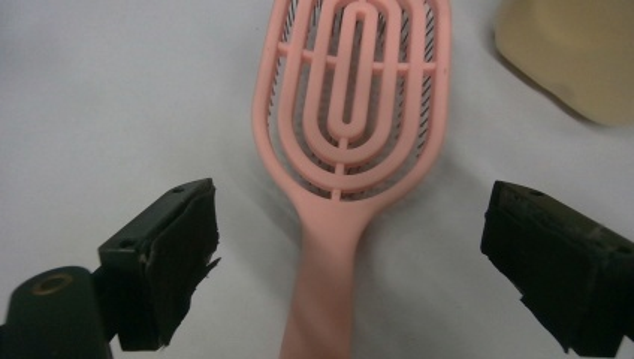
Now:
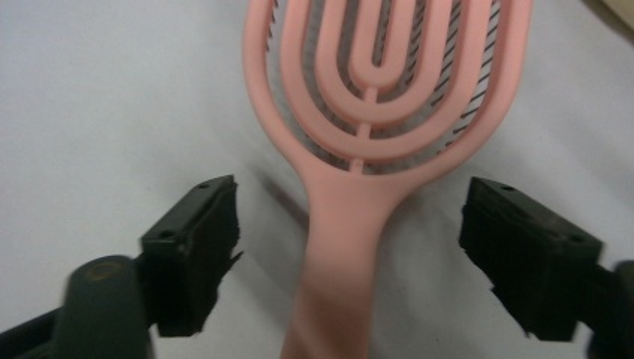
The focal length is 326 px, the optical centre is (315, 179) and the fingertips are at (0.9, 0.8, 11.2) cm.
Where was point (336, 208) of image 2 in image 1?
[321, 227]
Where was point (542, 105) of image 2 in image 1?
[484, 145]
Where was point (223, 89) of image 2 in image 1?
[237, 143]
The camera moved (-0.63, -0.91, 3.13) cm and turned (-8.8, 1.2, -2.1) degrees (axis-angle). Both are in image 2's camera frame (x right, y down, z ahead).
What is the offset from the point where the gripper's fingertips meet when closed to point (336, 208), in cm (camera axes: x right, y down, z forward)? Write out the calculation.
In image 1: (321, 227)
Lens distortion: small
Without the rotation = (321, 227) rotated by (8.8, -1.2, 2.1) degrees = (313, 177)
Disparity in y = 177 - 208 = -31 px
Pixels from centre = 177 - 179 = -2 px
Depth = (focal length · move down - pixels from centre · move ahead) / disparity = (326 · (-0.91) - (-2) · 3.13) / (-31) = (-296.66 - (-6.26)) / (-31) = -290.4 / (-31) = 9.4 cm
Right of the camera = (x - centre x) · depth / focal length = (336 - 315) · 9.4 / 326 = 0.6 cm
Down from the camera = (y - centre y) · depth / focal length = (208 - 179) · 9.4 / 326 = 0.8 cm
Offset = (right, down, depth) - fingertips = (0.6, 0.8, 9.4) - (0.9, 0.8, 11.2) = (-0.3, 0.0, -1.8) cm
If I closed now, would that point be between the fingertips? yes
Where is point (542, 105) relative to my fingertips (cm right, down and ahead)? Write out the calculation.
In image 1: (484, 145)
Lens distortion: small
Without the rotation = (484, 145) rotated by (8.8, -1.2, 2.1) degrees = (482, 100)
Disparity in x = 482 - 542 = -60 px
Pixels from centre = 482 - 315 = 167 px
Depth = (focal length · move right - pixels from centre · move ahead) / disparity = (326 · (-0.63) - 167 · 3.13) / (-60) = (-205.38 - 522.71) / (-60) = -728.09 / (-60) = 12.1 cm
Right of the camera = (x - centre x) · depth / focal length = (542 - 315) · 12.1 / 326 = 8.4 cm
Down from the camera = (y - centre y) · depth / focal length = (105 - 179) · 12.1 / 326 = -2.7 cm
Offset = (right, down, depth) - fingertips = (8.4, -2.7, 12.1) - (0.9, 0.8, 11.2) = (7.5, -3.5, 0.9) cm
If I closed now, would that point be between the fingertips? no
